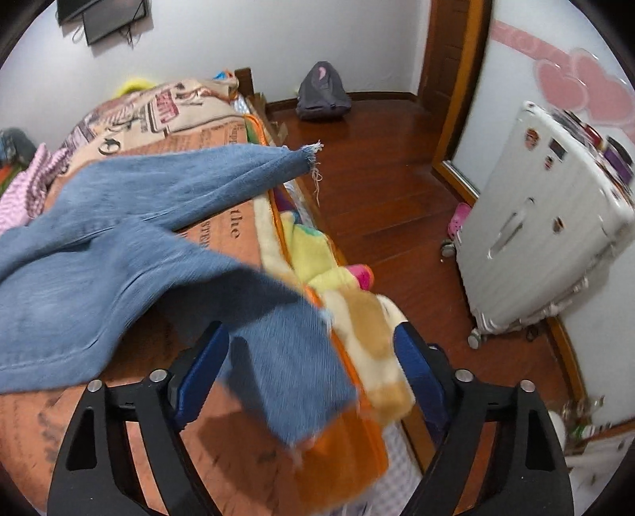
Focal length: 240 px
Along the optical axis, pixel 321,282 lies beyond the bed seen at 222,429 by 10.9 cm.
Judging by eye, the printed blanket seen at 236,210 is 23.0 cm from the camera.
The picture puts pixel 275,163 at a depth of 25.1 cm.
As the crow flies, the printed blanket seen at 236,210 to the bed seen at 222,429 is 19.0 cm.
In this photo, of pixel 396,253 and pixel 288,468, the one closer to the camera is pixel 288,468.
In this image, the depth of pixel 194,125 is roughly 35.1 cm.
